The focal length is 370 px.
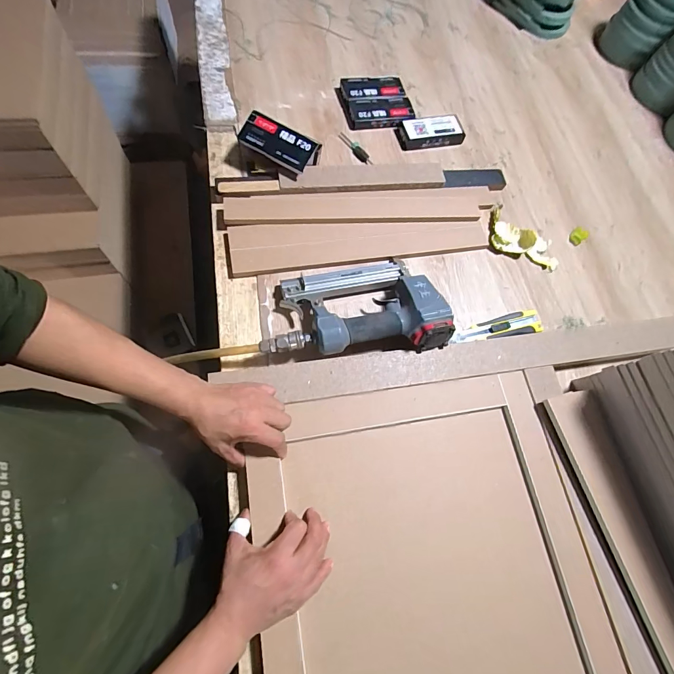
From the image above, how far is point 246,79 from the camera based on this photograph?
0.733 m

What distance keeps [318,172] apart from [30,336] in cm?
45.7

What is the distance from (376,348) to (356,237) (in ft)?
0.620

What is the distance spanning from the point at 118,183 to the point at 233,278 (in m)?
1.205

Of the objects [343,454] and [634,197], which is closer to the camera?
[343,454]

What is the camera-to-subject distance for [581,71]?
731mm

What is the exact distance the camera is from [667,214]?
677 millimetres

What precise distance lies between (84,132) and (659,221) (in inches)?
65.74

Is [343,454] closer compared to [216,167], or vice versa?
[343,454]

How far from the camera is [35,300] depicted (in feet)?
1.061

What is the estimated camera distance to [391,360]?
19.94 inches

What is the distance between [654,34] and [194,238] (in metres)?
1.726

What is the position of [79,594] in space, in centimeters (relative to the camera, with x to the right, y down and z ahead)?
(-16.7, 16.7, 23.8)

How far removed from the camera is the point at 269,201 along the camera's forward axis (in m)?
0.589

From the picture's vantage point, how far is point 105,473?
337mm

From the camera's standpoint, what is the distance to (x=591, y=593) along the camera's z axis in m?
0.486

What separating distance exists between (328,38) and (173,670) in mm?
1035

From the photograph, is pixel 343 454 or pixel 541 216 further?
pixel 541 216

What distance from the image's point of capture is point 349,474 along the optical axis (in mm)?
481

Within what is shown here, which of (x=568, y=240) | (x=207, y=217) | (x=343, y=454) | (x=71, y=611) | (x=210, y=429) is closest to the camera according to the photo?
(x=71, y=611)

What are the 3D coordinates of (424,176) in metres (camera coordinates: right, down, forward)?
(0.147, -0.269, 0.616)

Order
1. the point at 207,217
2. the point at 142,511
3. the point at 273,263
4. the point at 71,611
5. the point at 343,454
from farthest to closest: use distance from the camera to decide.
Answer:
the point at 207,217
the point at 273,263
the point at 343,454
the point at 142,511
the point at 71,611

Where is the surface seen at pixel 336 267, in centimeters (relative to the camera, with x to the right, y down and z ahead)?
(-0.1, -10.9, 57.9)
